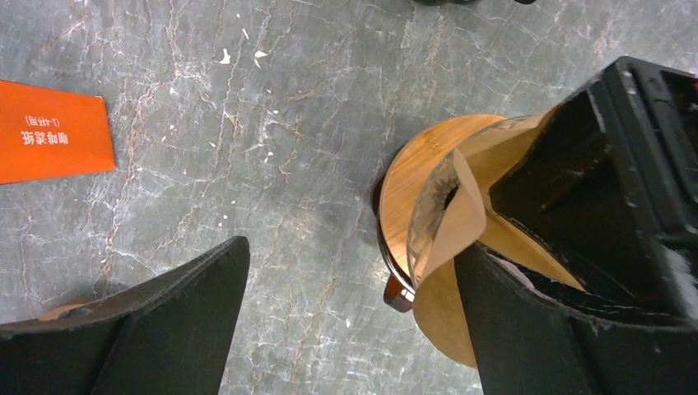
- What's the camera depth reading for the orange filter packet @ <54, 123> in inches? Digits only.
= 8.0
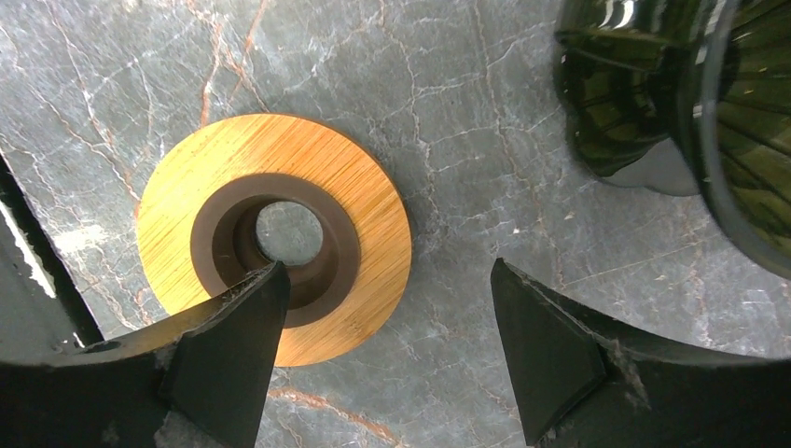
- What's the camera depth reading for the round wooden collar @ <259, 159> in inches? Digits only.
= 5.4
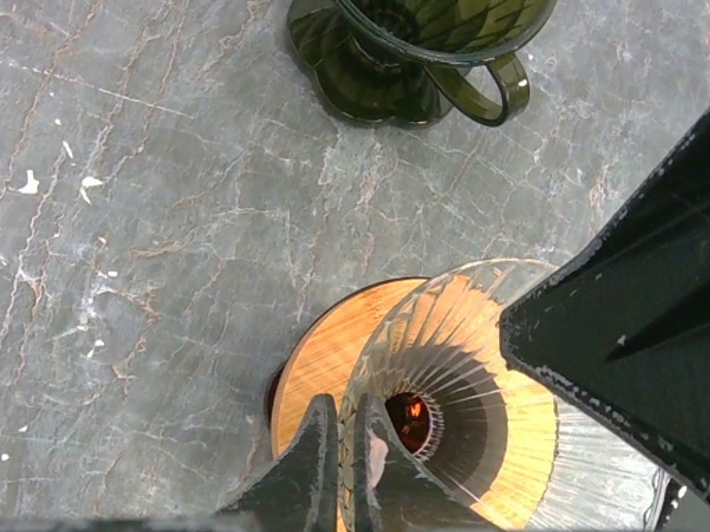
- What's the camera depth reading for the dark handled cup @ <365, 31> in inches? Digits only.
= 8.6
